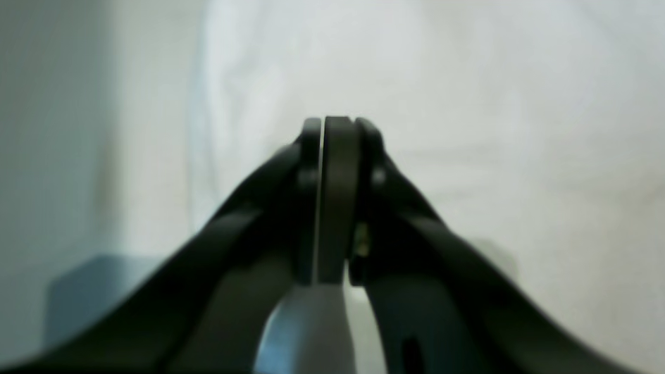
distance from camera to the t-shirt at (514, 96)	6.2 inches
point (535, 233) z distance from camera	5.9 inches
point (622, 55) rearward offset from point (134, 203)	1.1 inches
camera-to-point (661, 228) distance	6.0 inches
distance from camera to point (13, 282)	4.9 inches
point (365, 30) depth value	6.1 inches
